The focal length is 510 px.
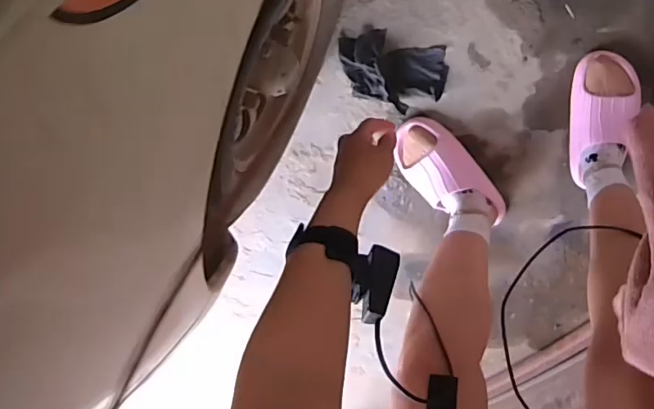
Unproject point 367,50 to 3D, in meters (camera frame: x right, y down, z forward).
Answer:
(0.060, -0.238, 0.759)

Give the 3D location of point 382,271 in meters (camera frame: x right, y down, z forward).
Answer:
(0.049, 0.061, 0.457)

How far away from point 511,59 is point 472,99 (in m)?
0.095

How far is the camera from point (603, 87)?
0.660 m

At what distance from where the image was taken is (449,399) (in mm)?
515

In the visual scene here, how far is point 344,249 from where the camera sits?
0.450 meters

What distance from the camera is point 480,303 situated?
2.199 ft

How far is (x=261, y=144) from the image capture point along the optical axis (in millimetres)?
700

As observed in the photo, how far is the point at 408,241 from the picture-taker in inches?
39.68

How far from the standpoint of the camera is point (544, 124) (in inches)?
30.09

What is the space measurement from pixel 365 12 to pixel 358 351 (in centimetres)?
87.0

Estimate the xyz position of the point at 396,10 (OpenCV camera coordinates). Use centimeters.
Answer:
(10.2, -29.5, 72.7)

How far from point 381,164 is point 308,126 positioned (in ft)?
1.294

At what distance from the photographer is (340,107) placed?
0.859 meters

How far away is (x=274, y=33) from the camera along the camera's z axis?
24.55 inches
